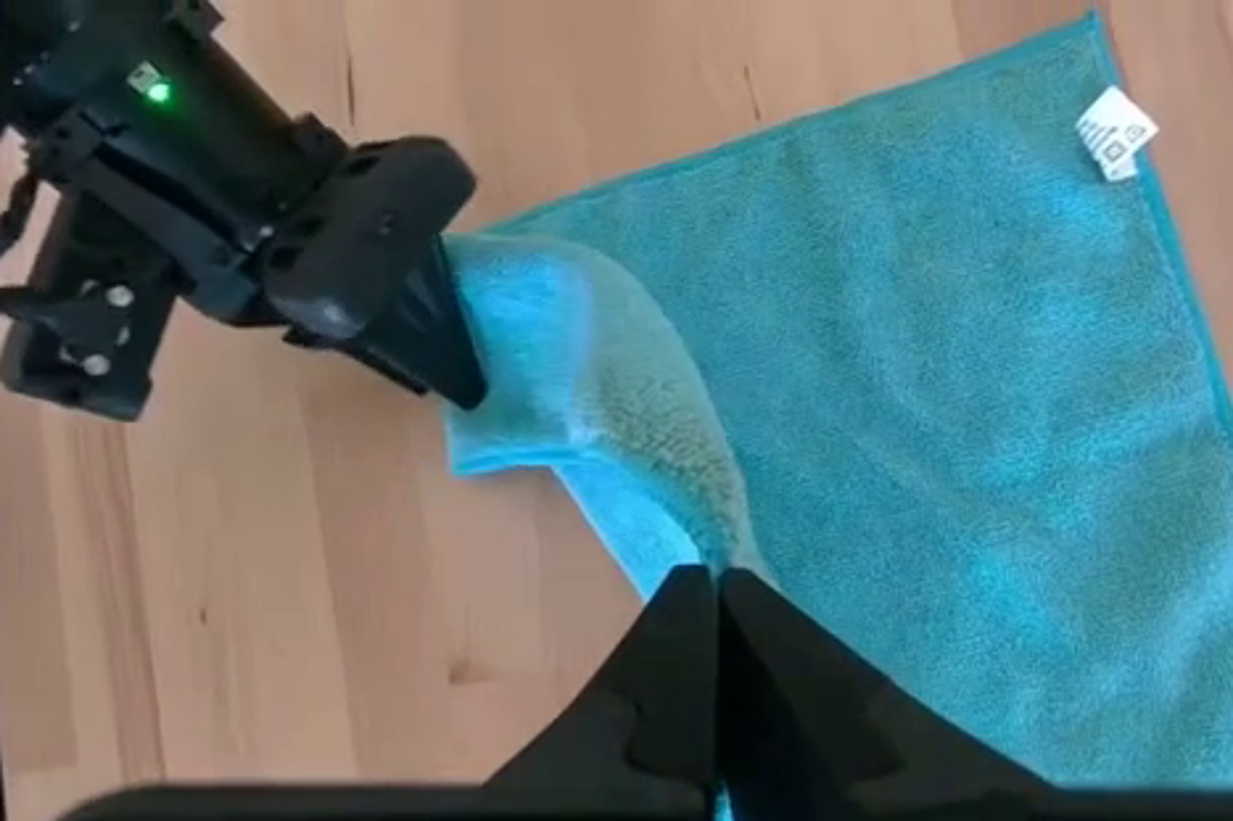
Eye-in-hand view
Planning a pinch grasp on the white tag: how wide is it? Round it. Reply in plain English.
2 cm
